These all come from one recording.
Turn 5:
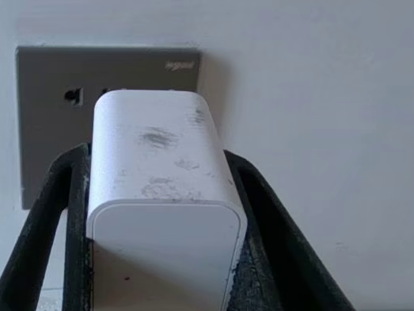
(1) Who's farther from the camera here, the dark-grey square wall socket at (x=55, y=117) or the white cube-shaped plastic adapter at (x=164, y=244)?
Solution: Of the dark-grey square wall socket at (x=55, y=117) and the white cube-shaped plastic adapter at (x=164, y=244), the more remote from the camera is the dark-grey square wall socket.
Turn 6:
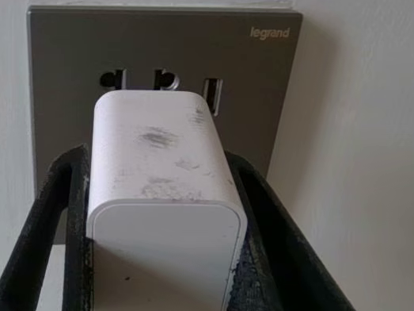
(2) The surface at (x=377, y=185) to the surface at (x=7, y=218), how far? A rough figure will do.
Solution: Straight-line distance, the surface at (x=377, y=185) to the surface at (x=7, y=218): 15 centimeters.
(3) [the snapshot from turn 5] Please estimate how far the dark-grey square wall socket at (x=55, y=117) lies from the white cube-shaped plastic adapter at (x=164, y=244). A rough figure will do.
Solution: The actual distance between the dark-grey square wall socket at (x=55, y=117) and the white cube-shaped plastic adapter at (x=164, y=244) is close to 16 centimeters.
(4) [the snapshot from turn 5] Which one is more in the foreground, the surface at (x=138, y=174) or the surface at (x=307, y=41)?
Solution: Between the surface at (x=138, y=174) and the surface at (x=307, y=41), the one closer to the camera is the surface at (x=138, y=174).
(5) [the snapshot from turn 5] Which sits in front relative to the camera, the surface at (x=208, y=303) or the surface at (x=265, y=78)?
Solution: Of the surface at (x=208, y=303) and the surface at (x=265, y=78), the one in front from the camera's view is the surface at (x=208, y=303).
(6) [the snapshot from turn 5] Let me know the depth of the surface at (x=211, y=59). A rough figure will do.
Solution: The camera is separated from the surface at (x=211, y=59) by 26 centimeters.
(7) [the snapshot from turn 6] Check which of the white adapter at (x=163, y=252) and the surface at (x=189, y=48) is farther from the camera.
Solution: Comparing how far the white adapter at (x=163, y=252) and the surface at (x=189, y=48) are from the camera, the farther is the surface at (x=189, y=48).
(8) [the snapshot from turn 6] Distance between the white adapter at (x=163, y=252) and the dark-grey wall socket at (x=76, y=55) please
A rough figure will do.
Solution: The actual distance between the white adapter at (x=163, y=252) and the dark-grey wall socket at (x=76, y=55) is close to 9 centimeters.
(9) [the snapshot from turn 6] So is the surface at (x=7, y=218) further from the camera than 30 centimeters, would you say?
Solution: no
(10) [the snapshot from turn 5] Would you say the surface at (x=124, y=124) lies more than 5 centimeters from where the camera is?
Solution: yes
